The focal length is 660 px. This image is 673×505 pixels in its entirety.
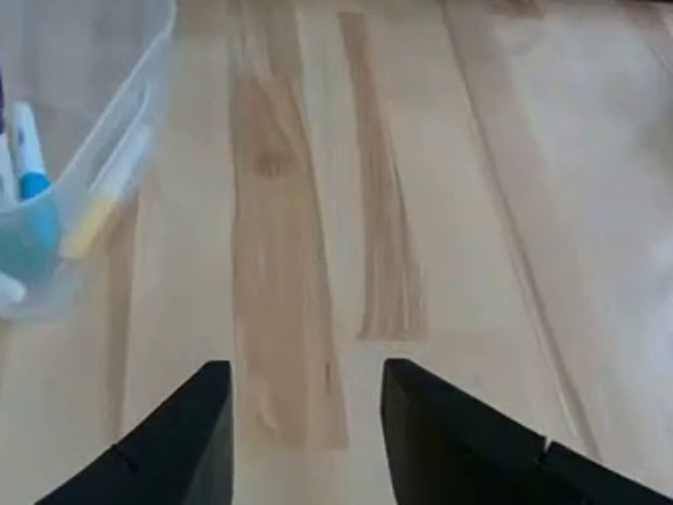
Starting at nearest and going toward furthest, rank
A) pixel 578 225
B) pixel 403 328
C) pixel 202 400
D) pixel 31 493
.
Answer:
1. pixel 202 400
2. pixel 31 493
3. pixel 403 328
4. pixel 578 225

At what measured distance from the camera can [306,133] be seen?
0.354 metres

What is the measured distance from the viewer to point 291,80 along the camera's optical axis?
0.377 meters

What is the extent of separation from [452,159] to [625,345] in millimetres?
125

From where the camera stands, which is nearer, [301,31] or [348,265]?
[348,265]

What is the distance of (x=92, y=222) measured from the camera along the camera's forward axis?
0.933ft

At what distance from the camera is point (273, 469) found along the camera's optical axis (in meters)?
0.243

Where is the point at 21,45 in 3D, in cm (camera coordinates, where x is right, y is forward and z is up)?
(-17.2, 34.9, 11.3)

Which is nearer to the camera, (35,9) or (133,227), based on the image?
(133,227)

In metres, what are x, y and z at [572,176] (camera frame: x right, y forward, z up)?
(0.126, 0.377, 0.041)

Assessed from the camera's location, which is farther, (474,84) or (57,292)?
(474,84)

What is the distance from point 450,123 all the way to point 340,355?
167mm

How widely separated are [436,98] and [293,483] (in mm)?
242

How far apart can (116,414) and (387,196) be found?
0.559 feet

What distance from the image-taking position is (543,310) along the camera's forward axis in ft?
1.038

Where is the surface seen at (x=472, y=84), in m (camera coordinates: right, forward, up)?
(0.079, 0.409, 0.099)

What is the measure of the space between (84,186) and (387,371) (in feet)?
0.567

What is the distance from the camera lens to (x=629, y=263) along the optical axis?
34.6 cm

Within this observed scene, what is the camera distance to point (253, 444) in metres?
0.246

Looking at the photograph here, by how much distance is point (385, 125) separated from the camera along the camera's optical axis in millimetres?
372

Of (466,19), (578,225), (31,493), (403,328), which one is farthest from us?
(466,19)

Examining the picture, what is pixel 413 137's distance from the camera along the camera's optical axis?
1.212 ft

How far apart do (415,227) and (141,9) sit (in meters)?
0.161
